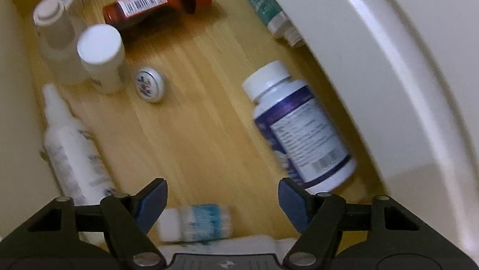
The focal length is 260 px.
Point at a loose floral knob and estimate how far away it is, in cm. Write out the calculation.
Position in the image: (150, 85)
Edges: (146, 66), (154, 103)
Apparent size = sqrt((154 - 146)^2 + (103 - 66)^2) = 38 px
Real size ≈ 3.1 cm
Depth = focal length * real size / apparent size = 260 * 3.1 / 38 = 21.2 cm
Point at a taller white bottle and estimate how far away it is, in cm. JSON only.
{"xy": [53, 22], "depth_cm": 14.1}
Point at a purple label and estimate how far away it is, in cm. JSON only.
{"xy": [302, 129], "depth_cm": 19.1}
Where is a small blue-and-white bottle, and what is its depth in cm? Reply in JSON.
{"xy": [195, 223], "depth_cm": 18.2}
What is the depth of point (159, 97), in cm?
20.9
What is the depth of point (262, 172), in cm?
22.5
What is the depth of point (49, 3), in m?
0.139
